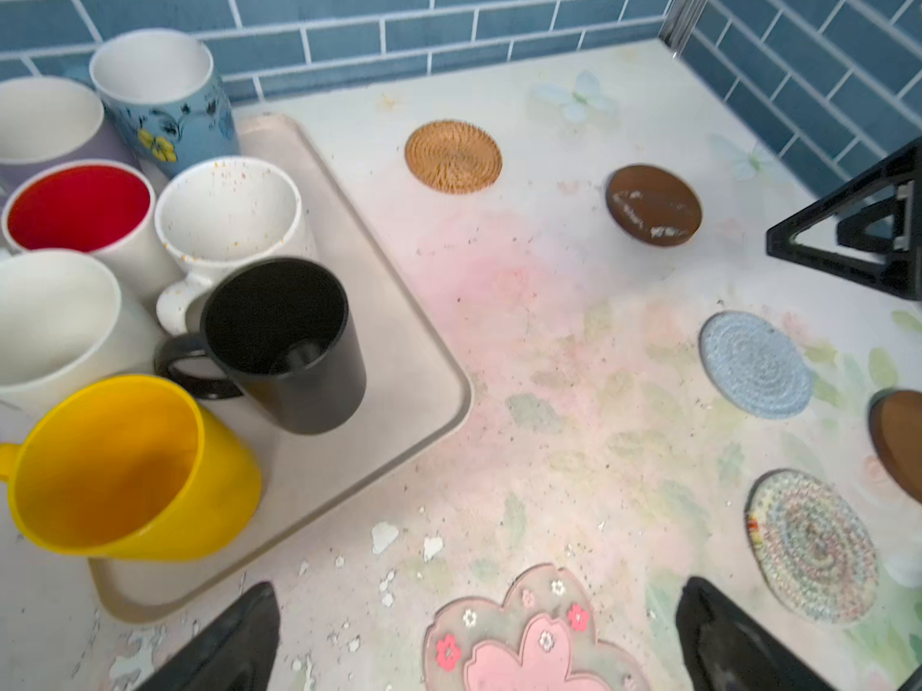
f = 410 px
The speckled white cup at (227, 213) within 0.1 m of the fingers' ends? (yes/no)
No
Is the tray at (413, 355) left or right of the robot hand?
left
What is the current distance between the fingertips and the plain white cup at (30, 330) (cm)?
31.9
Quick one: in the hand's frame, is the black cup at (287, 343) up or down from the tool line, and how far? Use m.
down by 0.045
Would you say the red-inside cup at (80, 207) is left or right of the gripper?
left
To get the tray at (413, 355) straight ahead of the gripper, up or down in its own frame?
down
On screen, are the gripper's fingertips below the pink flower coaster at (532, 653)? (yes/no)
No
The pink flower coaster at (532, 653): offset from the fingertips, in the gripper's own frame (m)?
right by 0.040, then down by 0.197, then forward by 0.100
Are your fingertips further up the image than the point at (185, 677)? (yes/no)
Yes
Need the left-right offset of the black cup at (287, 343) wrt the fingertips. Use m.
left by 0.146
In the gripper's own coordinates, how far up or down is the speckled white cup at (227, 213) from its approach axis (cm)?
up by 4.2
